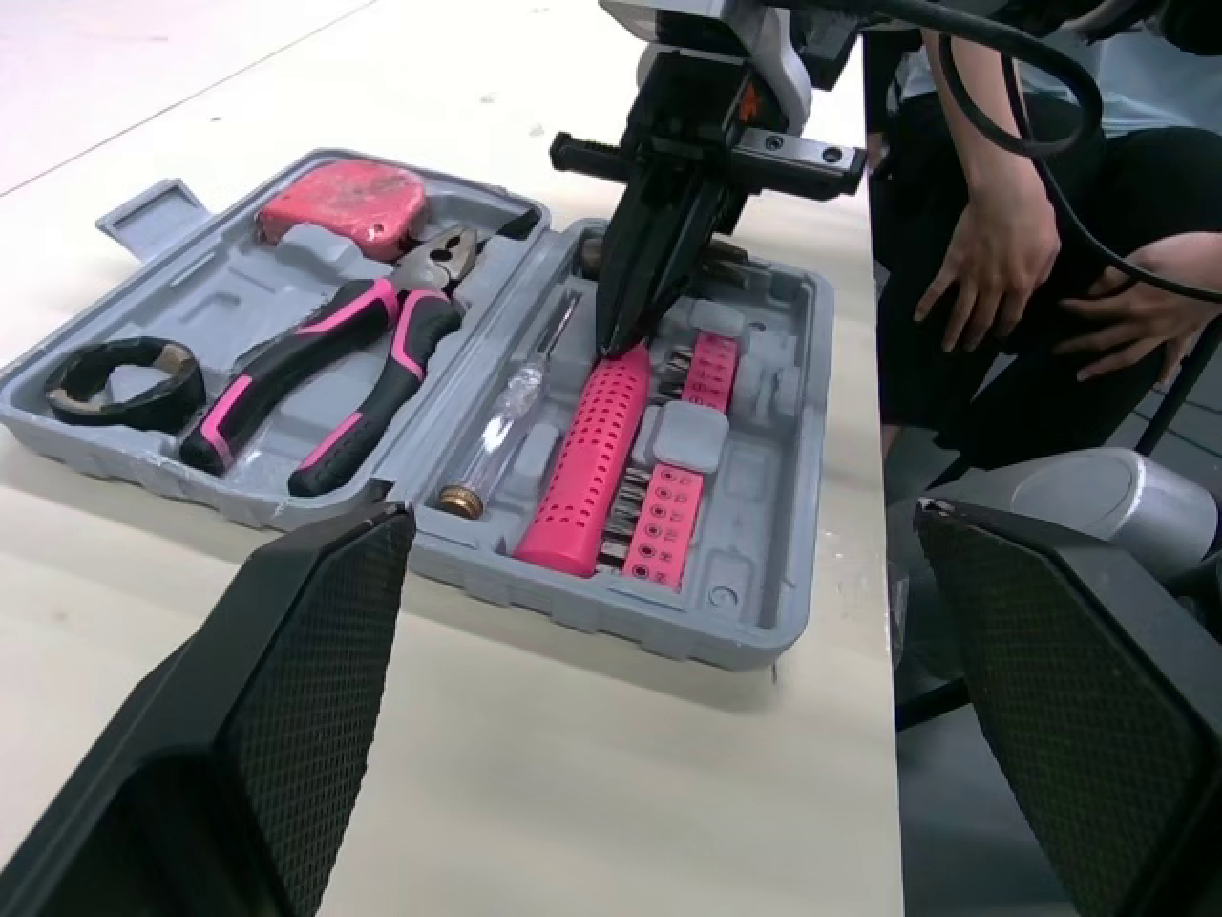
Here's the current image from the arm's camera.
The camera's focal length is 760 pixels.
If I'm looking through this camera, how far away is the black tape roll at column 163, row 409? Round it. 23 centimetres
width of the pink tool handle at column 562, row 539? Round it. 2 centimetres
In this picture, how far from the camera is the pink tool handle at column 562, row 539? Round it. 21 centimetres
